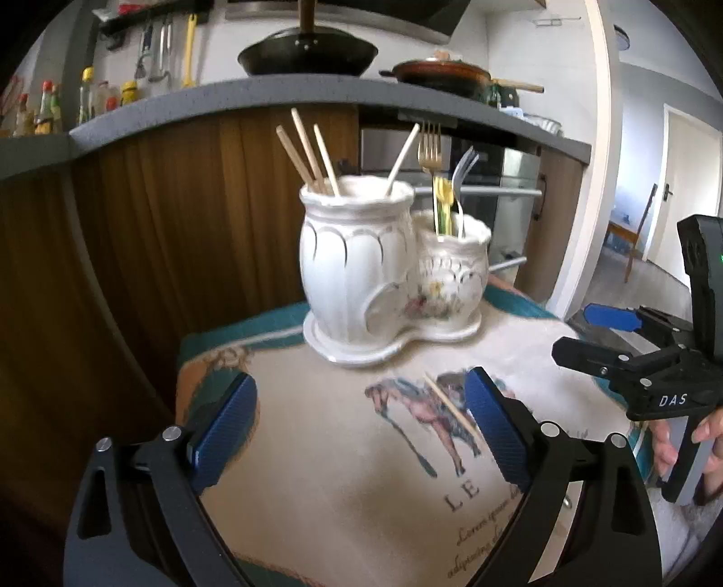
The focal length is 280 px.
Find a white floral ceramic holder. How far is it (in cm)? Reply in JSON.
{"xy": [385, 284], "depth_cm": 19.3}
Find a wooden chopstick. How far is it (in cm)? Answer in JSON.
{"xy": [453, 408], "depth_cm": 20.9}
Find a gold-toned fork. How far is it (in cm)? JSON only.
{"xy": [430, 139], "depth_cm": 26.9}
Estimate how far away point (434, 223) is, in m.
0.263
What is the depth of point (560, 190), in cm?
74.8
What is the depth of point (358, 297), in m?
0.195
